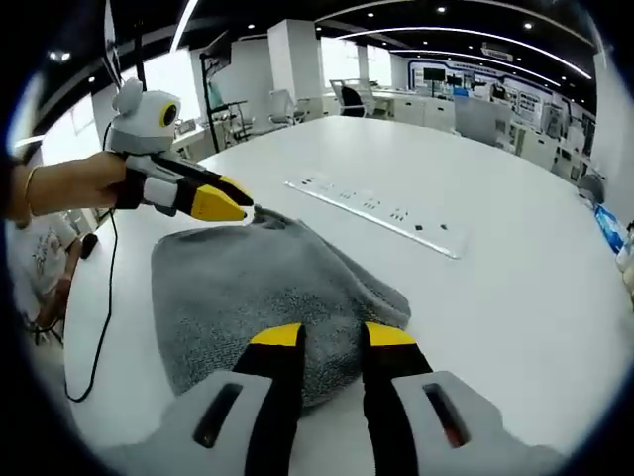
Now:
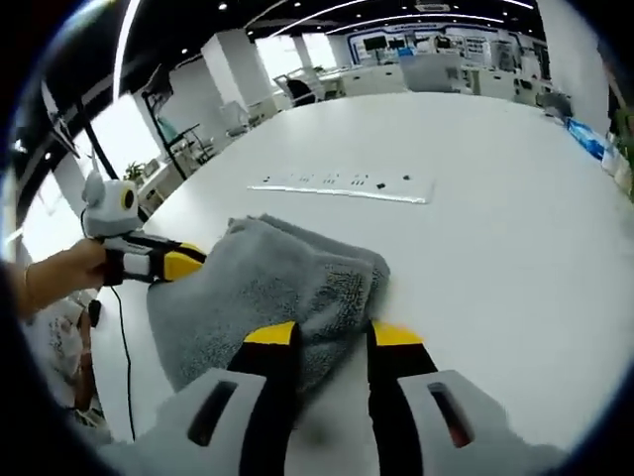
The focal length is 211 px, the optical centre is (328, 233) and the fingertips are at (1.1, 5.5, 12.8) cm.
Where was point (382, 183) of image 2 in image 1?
[420, 226]
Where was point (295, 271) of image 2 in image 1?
[329, 291]
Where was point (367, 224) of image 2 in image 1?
[397, 263]
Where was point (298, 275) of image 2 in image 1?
[332, 297]
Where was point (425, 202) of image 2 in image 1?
[456, 258]
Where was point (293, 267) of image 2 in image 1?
[328, 286]
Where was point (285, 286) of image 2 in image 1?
[320, 306]
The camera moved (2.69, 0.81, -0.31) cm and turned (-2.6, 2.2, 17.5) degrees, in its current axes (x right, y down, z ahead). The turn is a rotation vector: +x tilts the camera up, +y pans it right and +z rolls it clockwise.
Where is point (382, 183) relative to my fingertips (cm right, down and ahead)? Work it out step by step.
Same point in image 1: (420, 226)
Lens distortion: too large to triangulate
Depth: about 24.1 cm
Right of the camera: about 6.5 cm
Down from the camera: about -5.9 cm
Offset = (right, down, depth) - fingertips = (6.5, -5.9, 24.1) - (1.1, 5.5, 12.8) = (5.4, -11.4, 11.3) cm
If I closed now, would that point be between the fingertips? no
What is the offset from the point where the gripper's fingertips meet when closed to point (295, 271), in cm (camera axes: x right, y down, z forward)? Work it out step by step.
Same point in image 1: (329, 291)
Lens distortion: small
With the camera's turn undone = (329, 291) rotated by (2.6, -2.2, -17.5) degrees = (337, 279)
Disparity in x = 337 - 295 = 42 px
Pixels from centre = 337 - 328 = 9 px
Depth = (focal length * move right - pixels from centre * move ahead) / disparity = (211 * 2.69 - 9 * (-0.31)) / 42 = (567.59 - (-2.79)) / 42 = 570.38 / 42 = 13.6 cm
Right of the camera = (x - centre x) * depth / focal length = (295 - 328) * 13.6 / 211 = -2.1 cm
Down from the camera = (y - centre y) * depth / focal length = (271 - 233) * 13.6 / 211 = 2.4 cm
Offset = (right, down, depth) - fingertips = (-2.1, 2.4, 13.6) - (1.1, 5.5, 12.8) = (-3.2, -3.1, 0.8) cm
If I closed now, would that point be between the fingertips? no
